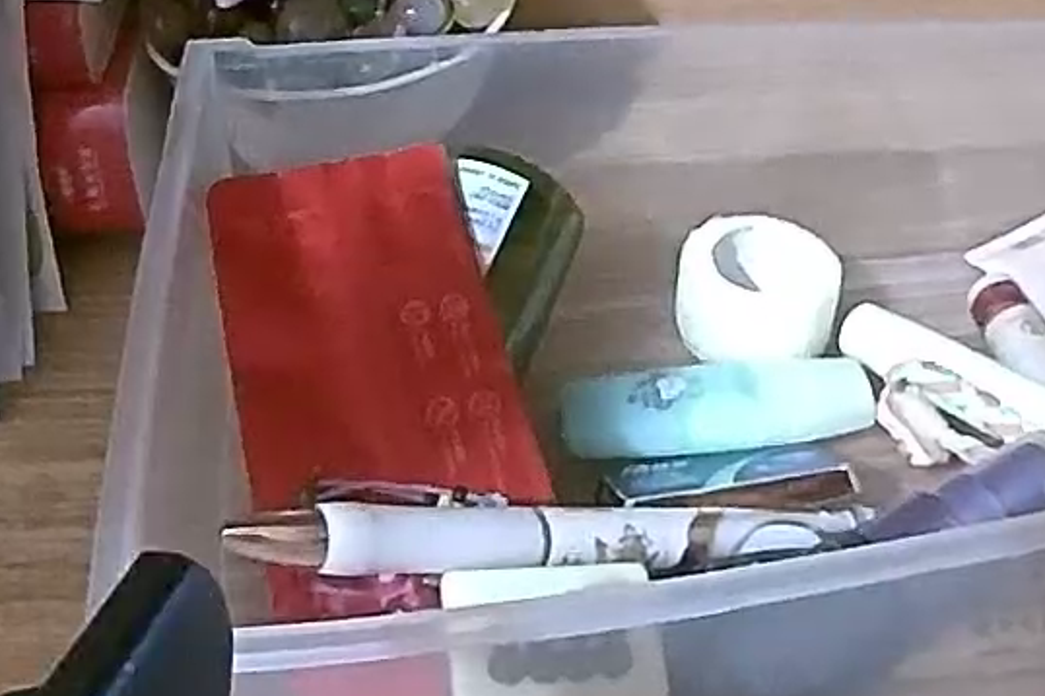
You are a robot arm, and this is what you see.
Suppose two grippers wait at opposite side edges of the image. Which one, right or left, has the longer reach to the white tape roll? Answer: left
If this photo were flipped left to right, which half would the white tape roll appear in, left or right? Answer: left
